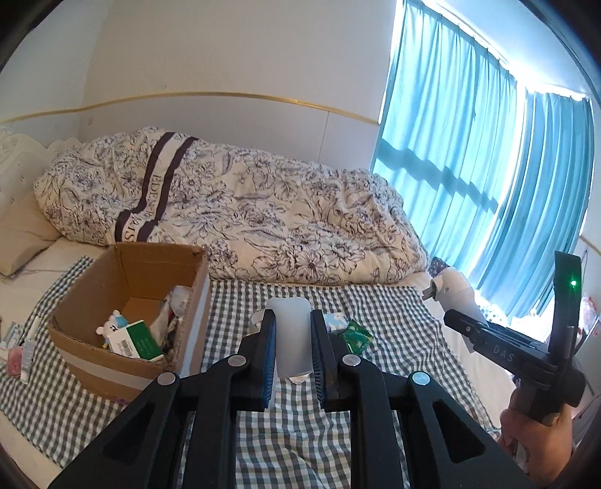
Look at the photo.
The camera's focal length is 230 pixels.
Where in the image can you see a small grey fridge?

not in view

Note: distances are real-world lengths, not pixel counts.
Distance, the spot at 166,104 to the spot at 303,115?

about 0.814 m

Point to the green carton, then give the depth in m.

139,338, 0.286 m

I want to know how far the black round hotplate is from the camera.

black round hotplate not visible

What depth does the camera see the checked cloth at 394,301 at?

about 0.597 m

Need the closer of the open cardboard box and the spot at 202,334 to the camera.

the spot at 202,334

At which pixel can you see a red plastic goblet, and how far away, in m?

not found

